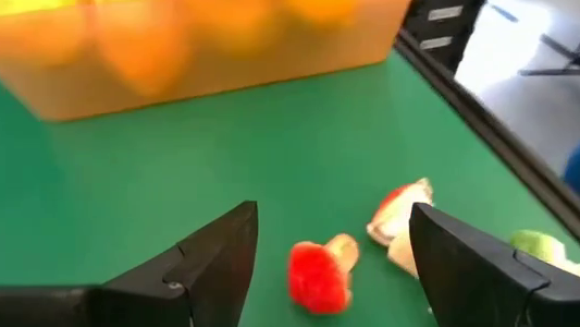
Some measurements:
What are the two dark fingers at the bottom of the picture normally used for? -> They are normally used for gripping and picking up objects.
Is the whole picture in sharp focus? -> No, the picture looks soft, and the top part is especially blurry.
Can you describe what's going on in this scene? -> Two dark gripper fingers reach in over a green surface, near a small fuzzy red item and a few pale pieces with touches of red and green. Behind them is a tan-orange container with blurry orange and yellow shapes in it. A dark edge and a bright grey area are visible on the right.
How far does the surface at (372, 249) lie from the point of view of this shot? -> 156 millimetres
